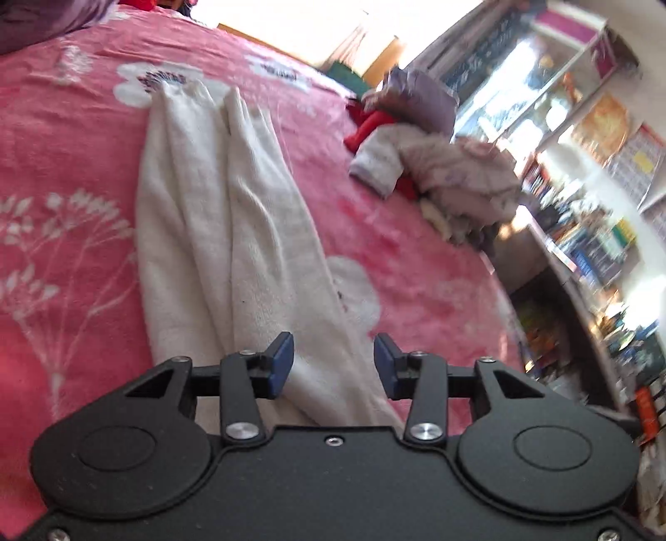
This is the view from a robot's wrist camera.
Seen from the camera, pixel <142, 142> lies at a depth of 279 mm.
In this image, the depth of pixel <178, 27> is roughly 558 mm.
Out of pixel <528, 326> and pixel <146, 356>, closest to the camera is pixel <146, 356>.
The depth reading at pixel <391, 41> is 2727 mm.
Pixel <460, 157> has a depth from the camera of 578 mm.
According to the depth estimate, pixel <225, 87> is 470 mm from the camera.
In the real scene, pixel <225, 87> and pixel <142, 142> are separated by 268 mm, point to point.
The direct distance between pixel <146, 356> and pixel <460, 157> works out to 628 mm.
